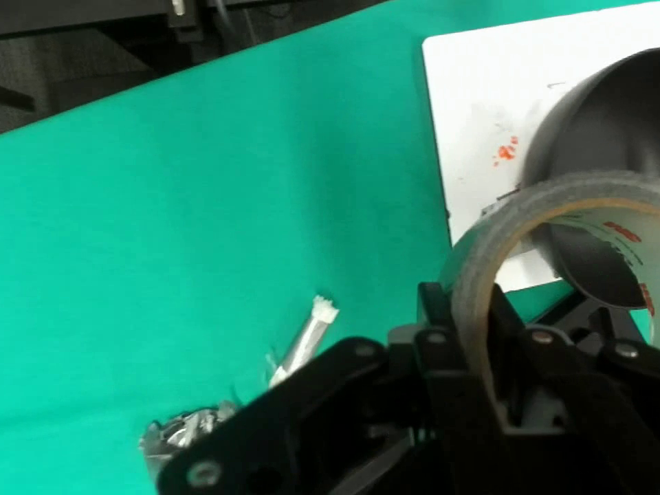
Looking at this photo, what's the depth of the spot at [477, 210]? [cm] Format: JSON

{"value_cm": 38.4}

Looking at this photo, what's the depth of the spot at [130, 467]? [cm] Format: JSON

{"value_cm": 38.4}

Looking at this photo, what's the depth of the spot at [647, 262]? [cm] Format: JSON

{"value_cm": 17.3}

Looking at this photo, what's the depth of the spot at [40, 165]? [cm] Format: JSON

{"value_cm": 35.8}

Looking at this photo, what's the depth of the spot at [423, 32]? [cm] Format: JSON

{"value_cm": 36.7}

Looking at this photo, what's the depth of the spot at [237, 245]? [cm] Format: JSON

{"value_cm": 37.6}

